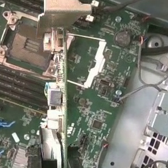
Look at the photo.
camera depth of the CPU socket at <21, 44>: 32.6 centimetres
camera range to point <31, 2>: 32.7 centimetres
3D distance between the CPU socket at <21, 44> and point <31, 2>: 5.9 centimetres
point <27, 66> distance to camera: 33.0 centimetres
point <106, 79>–point <21, 8> distance: 15.1 centimetres
